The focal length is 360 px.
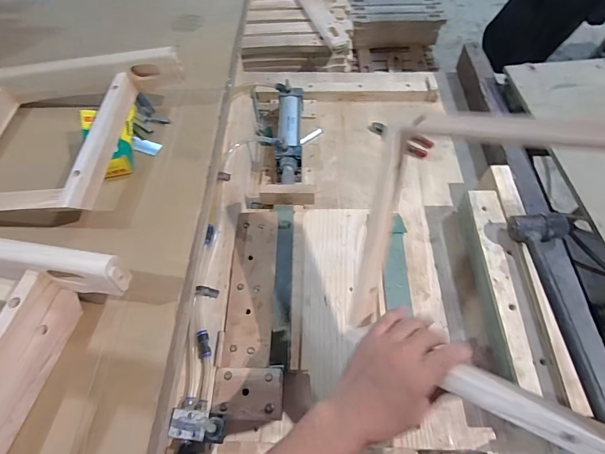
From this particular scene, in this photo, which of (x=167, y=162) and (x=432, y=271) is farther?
(x=432, y=271)

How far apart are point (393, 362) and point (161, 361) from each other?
0.999 feet

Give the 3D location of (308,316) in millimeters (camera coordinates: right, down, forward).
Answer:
(11, 162, 665)

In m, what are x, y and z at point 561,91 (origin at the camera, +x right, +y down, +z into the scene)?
(0.570, -0.301, 0.772)

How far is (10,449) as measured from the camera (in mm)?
439

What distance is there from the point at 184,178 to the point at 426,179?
0.534 meters

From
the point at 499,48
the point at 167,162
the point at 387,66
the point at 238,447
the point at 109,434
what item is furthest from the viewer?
the point at 387,66

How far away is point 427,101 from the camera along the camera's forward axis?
3.054 ft

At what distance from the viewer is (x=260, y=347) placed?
590mm

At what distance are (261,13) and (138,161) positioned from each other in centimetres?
87.1

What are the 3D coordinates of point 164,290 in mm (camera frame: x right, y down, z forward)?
(-203, 92, 529)

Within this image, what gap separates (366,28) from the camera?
5.675ft

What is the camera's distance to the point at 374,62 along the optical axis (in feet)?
5.916

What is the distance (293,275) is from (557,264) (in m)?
0.468

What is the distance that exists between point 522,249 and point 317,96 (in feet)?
1.968

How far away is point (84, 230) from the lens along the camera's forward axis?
587mm

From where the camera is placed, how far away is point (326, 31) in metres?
1.135

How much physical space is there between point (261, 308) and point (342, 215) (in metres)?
0.274

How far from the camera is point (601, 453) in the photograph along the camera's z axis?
1.019ft

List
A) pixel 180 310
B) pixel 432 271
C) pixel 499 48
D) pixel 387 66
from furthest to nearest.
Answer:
pixel 387 66, pixel 499 48, pixel 432 271, pixel 180 310

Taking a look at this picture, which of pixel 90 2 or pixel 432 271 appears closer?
pixel 432 271

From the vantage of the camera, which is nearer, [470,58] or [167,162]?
[167,162]

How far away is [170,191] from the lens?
635 mm
